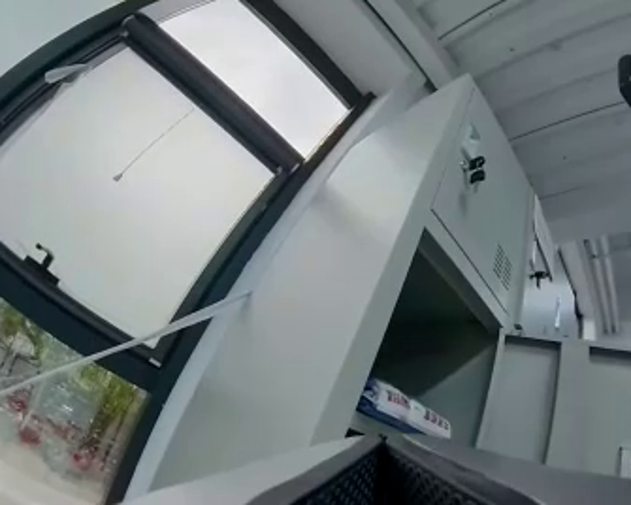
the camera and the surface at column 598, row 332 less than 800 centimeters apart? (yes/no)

Yes

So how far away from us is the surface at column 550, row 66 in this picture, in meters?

About 1.062 meters

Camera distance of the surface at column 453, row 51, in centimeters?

About 131.1 centimeters

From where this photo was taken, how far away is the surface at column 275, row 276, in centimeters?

About 53.3 centimeters

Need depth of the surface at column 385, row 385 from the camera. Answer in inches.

About 10.6 inches

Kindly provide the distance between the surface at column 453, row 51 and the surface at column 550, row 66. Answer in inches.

About 20.9 inches

